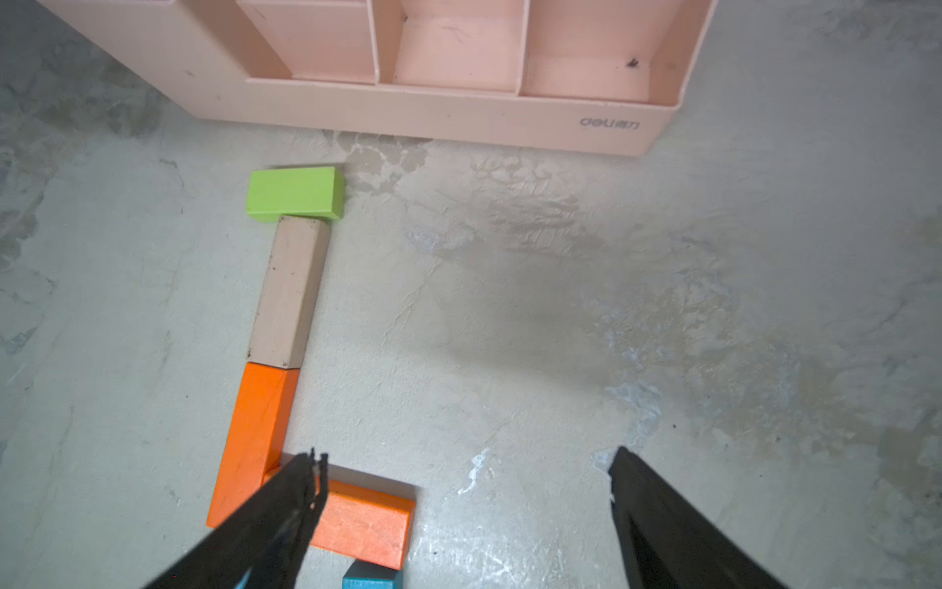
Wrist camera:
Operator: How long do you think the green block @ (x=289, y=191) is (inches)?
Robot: I'd guess 2.5 inches.
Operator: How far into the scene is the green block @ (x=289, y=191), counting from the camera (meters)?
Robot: Depth: 0.221 meters.
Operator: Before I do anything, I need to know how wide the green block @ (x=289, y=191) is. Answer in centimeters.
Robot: Somewhere near 3.2 centimeters.
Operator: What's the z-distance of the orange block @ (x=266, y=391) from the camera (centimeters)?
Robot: The orange block @ (x=266, y=391) sits about 20.2 centimeters away.
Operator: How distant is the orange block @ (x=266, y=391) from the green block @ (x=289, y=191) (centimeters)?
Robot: 12.1 centimeters
